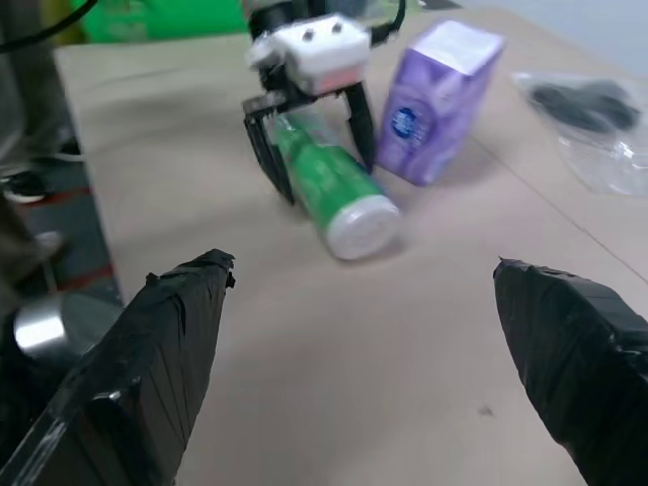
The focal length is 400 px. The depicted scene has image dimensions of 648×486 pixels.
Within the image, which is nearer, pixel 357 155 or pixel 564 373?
pixel 564 373

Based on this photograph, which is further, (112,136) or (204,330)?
(112,136)

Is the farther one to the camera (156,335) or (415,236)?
(415,236)

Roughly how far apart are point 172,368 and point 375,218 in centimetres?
21.9

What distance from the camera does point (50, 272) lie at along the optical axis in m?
0.952

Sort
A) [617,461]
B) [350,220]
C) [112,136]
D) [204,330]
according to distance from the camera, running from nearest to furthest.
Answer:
[617,461] → [204,330] → [350,220] → [112,136]

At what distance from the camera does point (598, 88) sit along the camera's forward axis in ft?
1.500

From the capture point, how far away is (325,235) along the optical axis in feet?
0.927

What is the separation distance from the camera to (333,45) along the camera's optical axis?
234 millimetres

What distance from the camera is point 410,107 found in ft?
1.034

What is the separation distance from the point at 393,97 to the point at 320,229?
12.6 centimetres

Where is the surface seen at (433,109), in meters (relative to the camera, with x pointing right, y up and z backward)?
(0.086, 0.102, -0.304)

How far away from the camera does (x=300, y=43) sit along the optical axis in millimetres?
234

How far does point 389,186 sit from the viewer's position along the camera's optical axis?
0.353 metres

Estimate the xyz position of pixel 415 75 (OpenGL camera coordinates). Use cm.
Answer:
(7.1, 12.6, -29.9)

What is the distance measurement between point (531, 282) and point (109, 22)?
57.4cm

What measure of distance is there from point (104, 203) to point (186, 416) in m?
0.288

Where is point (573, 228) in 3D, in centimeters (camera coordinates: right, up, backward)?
(21.7, 1.3, -34.2)

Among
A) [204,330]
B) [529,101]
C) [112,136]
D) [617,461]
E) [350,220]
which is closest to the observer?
[617,461]

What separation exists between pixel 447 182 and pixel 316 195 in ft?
0.465

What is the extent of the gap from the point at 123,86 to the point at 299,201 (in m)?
0.260

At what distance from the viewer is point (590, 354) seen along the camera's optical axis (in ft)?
0.212

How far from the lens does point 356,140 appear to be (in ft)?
1.078
